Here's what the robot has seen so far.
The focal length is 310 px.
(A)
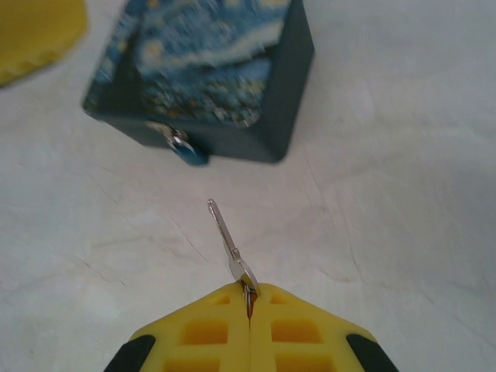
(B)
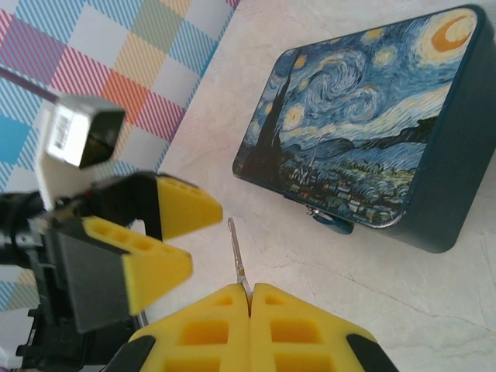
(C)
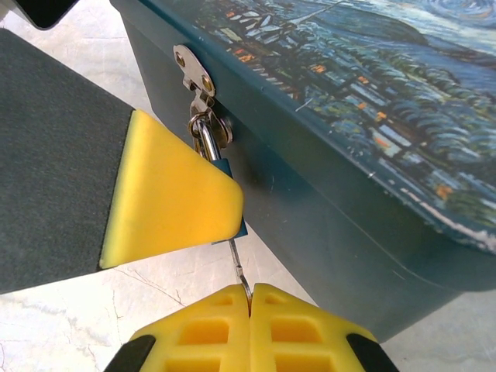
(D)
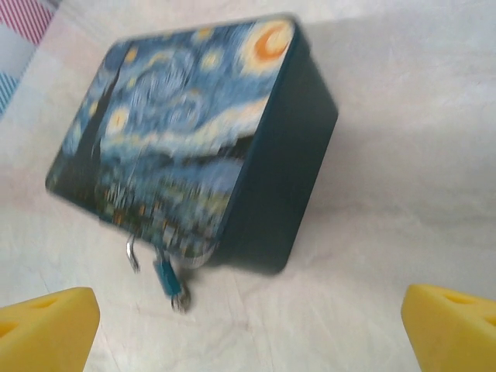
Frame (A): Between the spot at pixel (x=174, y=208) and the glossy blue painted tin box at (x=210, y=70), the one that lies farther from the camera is the spot at pixel (x=174, y=208).
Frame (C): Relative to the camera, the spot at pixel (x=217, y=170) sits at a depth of 8.6 cm.
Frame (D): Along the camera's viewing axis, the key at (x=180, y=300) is 21.7 cm out.
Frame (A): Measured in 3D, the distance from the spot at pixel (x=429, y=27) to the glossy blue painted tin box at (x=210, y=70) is 18.3 cm.
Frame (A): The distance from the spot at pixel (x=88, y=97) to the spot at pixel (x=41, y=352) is 24.7 cm.
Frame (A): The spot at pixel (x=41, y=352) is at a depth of 29.3 cm.
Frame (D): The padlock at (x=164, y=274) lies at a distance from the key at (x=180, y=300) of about 2.6 cm.
